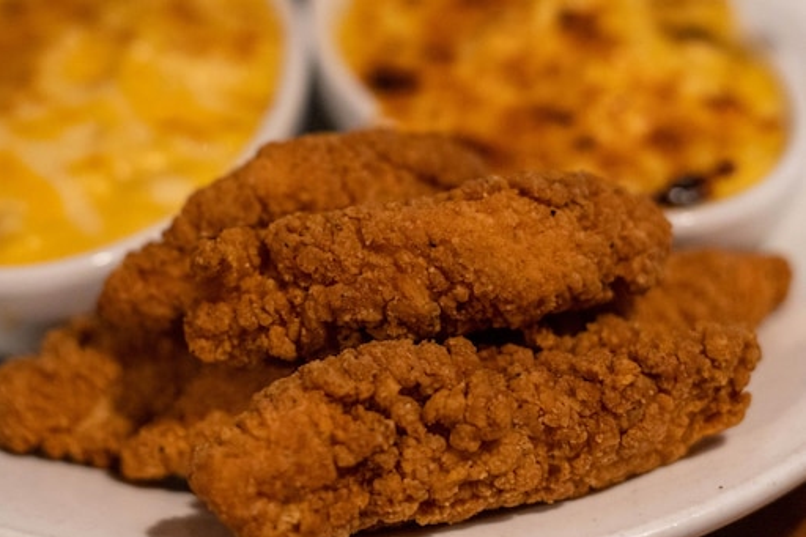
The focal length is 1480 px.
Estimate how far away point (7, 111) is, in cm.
38.1
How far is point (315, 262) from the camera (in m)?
0.272
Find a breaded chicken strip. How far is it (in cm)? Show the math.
Position in the image: (665, 301)
Opposite edges: (126, 443), (787, 268)
Size in pixels = sqrt((787 - 126)**2 + (443 - 268)**2) = 684 px
Physical size ~ 14.0 cm
Depth = focal length * physical size / size in pixels = 1480 * 14.0 / 684 = 30.3 cm
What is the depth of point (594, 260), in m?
0.275
